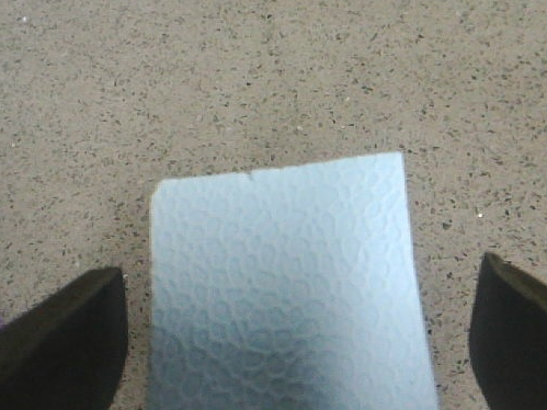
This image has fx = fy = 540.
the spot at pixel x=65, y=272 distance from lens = 25.7 centimetres
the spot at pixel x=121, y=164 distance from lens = 27.0 centimetres
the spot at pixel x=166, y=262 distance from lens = 12.0 centimetres
